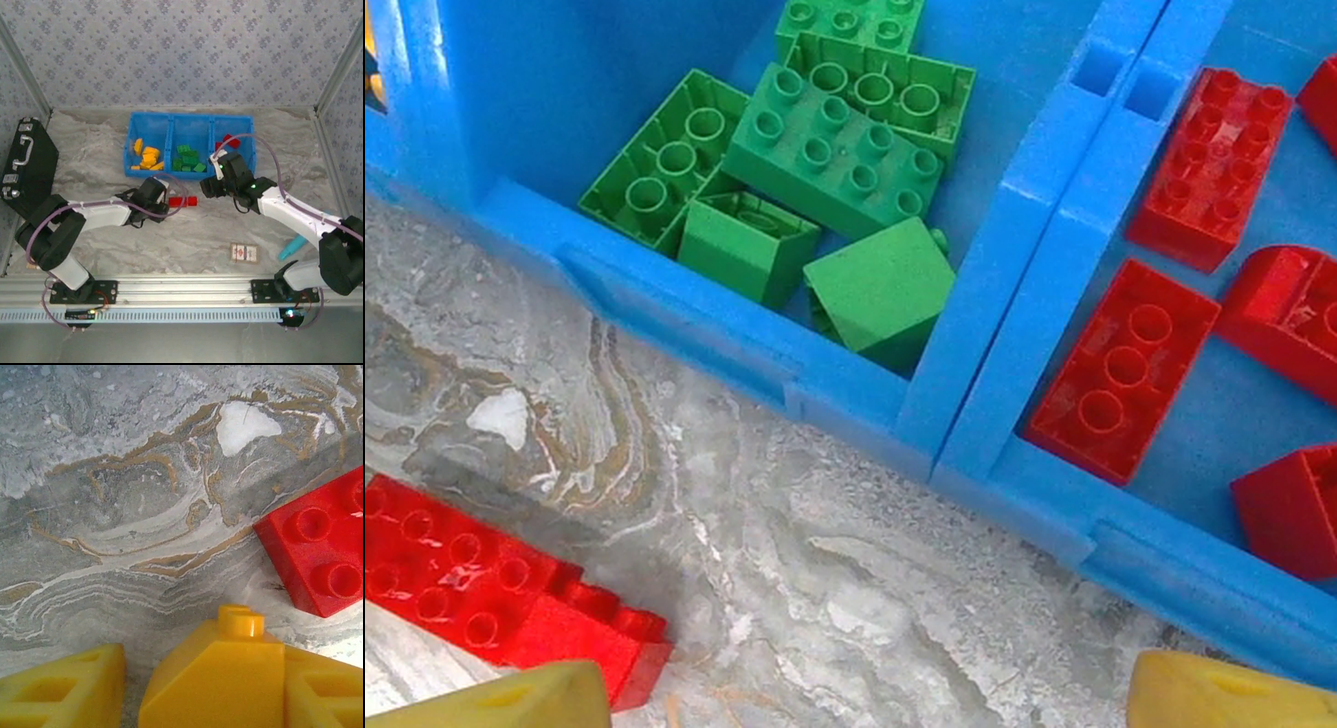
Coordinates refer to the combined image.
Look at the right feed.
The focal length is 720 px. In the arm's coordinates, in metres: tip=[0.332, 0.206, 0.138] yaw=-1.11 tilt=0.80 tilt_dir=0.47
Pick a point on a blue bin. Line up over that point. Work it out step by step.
Blue bin: at (1007, 363)
Spot straight below the gripper: (874, 690)
Offset right in the image ≈ 0.028 m
Offset up in the image ≈ 0.062 m
Image right, in the arm's axes = (cos(yaw), sin(yaw)) = (cos(-1.11), sin(-1.11)) = (0.445, -0.896)
Image up, in the arm's axes = (-sin(yaw), cos(yaw)) = (0.896, 0.445)
Move = offset right * image right + offset up * image up = 0.028 * (0.445, -0.896) + 0.062 * (0.896, 0.445) = (0.068, 0.003) m
Goal = tip + move = (0.332, 0.206) + (0.068, 0.003) = (0.400, 0.209) m
Distance to move = sqrt(0.068^2 + 0.003^2) = 0.068 m
Already lined up (within 0.02 m)? 0.068 >= 0.02, so no
